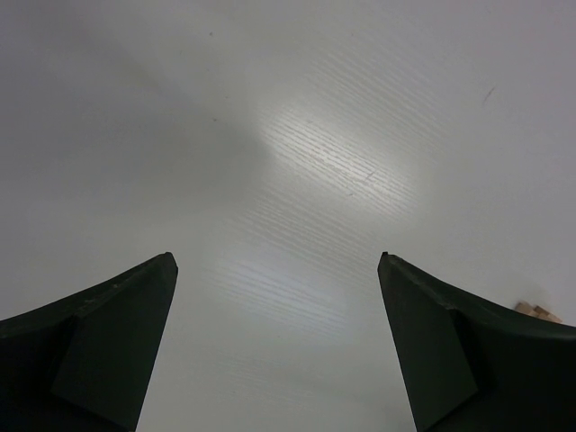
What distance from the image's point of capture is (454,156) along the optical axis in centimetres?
28.8

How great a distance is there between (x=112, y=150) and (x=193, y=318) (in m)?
0.144

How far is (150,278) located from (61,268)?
175mm

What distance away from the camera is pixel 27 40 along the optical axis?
0.662ft

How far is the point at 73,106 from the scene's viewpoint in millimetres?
218

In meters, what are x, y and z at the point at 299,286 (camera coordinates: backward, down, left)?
(-0.300, 0.060, -0.007)

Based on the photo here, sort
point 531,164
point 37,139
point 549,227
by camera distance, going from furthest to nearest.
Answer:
point 549,227 > point 531,164 > point 37,139

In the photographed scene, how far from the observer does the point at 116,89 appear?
0.220 metres

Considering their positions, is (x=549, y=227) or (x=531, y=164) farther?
(x=549, y=227)

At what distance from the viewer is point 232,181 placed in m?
0.256

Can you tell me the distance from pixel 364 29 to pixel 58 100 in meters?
0.203

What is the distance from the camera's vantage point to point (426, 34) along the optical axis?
24.9 cm

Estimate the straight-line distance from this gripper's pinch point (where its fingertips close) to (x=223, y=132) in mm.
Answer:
127

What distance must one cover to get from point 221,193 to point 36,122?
0.122 metres

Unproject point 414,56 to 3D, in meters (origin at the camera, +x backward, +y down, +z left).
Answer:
(-0.252, -0.115, -0.089)

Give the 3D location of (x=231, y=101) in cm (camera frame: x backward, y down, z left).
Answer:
(-23.7, -7.8, 4.0)

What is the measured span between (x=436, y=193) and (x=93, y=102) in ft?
0.865

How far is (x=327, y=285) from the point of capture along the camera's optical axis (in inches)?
12.02

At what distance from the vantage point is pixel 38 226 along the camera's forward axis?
0.782 ft

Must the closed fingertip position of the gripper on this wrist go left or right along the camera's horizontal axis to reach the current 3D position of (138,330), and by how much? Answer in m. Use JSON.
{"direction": "left", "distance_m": 0.042}

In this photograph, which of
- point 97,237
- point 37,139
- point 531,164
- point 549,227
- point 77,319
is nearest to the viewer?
point 77,319

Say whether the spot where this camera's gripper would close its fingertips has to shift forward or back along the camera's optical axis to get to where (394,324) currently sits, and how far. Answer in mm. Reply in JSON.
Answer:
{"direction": "back", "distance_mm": 23}

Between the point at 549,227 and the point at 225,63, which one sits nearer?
the point at 225,63

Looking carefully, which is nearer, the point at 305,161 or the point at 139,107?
the point at 139,107

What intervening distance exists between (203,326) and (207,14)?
0.231 m

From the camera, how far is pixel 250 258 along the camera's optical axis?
0.922 ft

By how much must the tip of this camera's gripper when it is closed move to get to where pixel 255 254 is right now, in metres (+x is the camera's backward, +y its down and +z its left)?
(-0.131, 0.011, 0.022)
